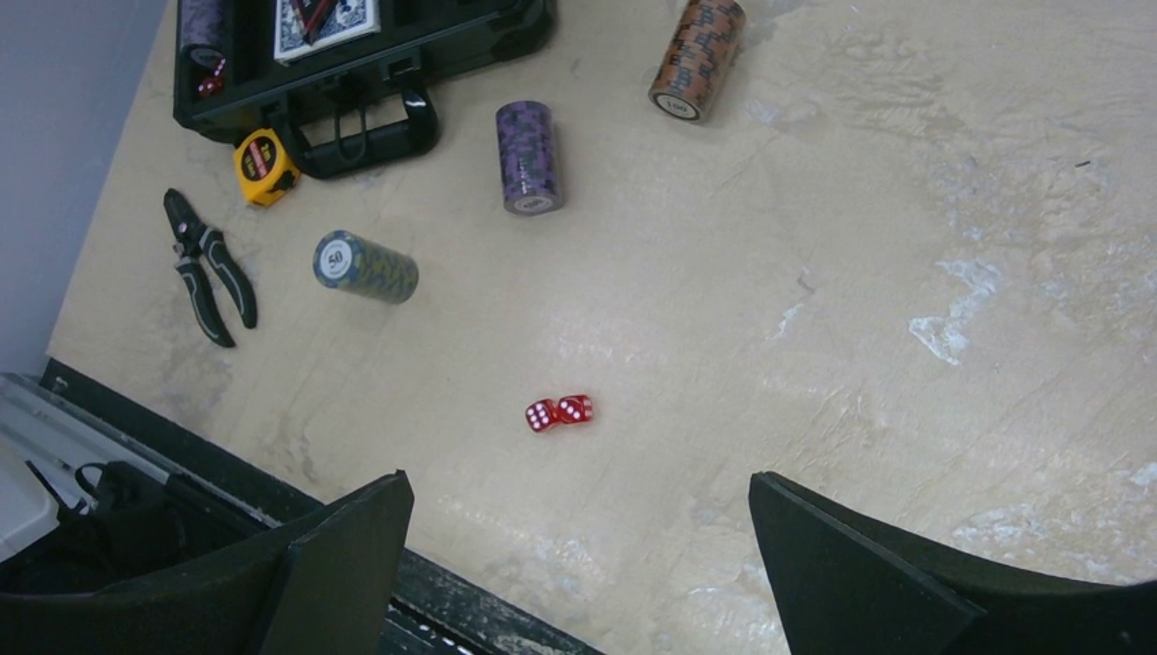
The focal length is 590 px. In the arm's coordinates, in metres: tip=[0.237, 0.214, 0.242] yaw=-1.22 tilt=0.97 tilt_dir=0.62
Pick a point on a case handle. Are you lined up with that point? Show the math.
Case handle: pixel (369, 138)
Spot straight below the gripper: (718, 458)
Error right in the picture: about -0.248 m
Error up in the picture: about 0.242 m
Picture right, in the arm's axes = (cos(yaw), sin(yaw)) = (cos(-1.22), sin(-1.22)) = (0.344, -0.939)
Picture up, in the arm's axes = (-sin(yaw), cos(yaw)) = (0.939, 0.344)
Move = error right * picture right + error up * picture up = -0.248 * (0.344, -0.939) + 0.242 * (0.939, 0.344) = (0.142, 0.316) m
New position = tip + move = (0.237, 0.214) + (0.142, 0.316) = (0.379, 0.530) m
Distance to move = sqrt(0.142^2 + 0.316^2) = 0.346 m
Lined up (within 0.02 m)? 0.346 >= 0.02, so no
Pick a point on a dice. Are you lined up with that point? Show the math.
Dice: pixel (565, 408)
Spot straight below the gripper: (718, 458)
Error right in the picture: about -0.093 m
Error up in the picture: about 0.032 m
Picture right, in the arm's axes = (cos(yaw), sin(yaw)) = (cos(-1.22), sin(-1.22)) = (0.344, -0.939)
Picture up, in the arm's axes = (-sin(yaw), cos(yaw)) = (0.939, 0.344)
Move = error right * picture right + error up * picture up = -0.093 * (0.344, -0.939) + 0.032 * (0.939, 0.344) = (-0.002, 0.098) m
New position = tip + move = (0.237, 0.214) + (-0.002, 0.098) = (0.235, 0.312) m
Distance to move = sqrt((-0.002)^2 + 0.098^2) = 0.098 m
Lined up (within 0.02 m)? 0.098 >= 0.02, so no
